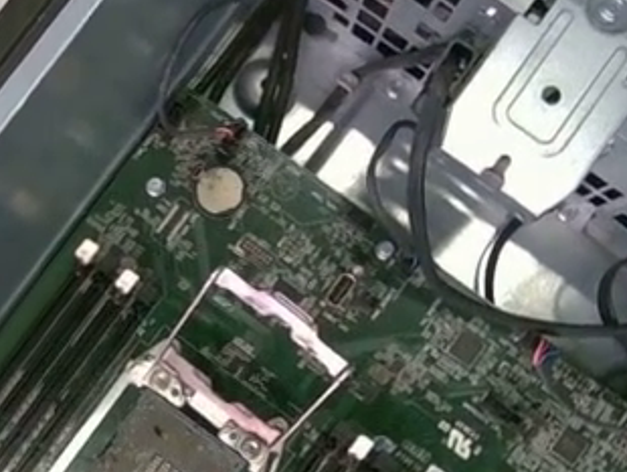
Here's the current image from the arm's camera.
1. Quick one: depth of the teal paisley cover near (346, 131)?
Not in this picture
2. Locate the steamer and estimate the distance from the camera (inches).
Not in frame
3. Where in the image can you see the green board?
(494, 412)
